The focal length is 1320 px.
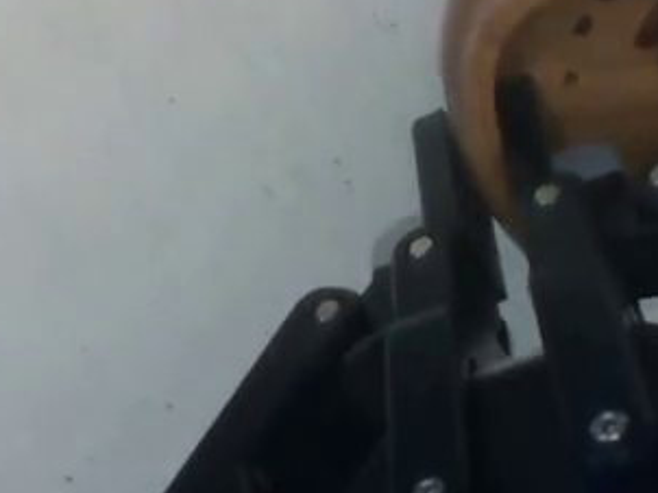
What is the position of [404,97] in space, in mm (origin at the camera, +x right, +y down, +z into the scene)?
(24, -47, 424)

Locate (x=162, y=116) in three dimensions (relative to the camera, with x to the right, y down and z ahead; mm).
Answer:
(-56, -43, 450)

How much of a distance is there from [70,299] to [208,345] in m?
0.055

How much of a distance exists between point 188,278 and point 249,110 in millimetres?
73

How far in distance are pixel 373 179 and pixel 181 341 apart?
106mm

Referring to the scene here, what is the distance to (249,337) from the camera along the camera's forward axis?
1.596 feet

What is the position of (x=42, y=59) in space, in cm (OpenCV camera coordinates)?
(-9.6, -6.2, 45.2)

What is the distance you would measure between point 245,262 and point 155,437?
0.096 meters

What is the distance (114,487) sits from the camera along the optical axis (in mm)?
544

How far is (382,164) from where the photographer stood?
43.7 centimetres

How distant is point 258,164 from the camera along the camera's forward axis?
45.0cm

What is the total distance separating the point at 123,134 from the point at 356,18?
0.095m

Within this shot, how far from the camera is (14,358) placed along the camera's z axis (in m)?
0.522

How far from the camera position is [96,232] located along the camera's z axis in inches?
18.95

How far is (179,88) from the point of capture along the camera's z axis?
443 mm

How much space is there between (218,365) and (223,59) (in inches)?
4.82

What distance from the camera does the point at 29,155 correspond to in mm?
472

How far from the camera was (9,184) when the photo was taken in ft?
1.575
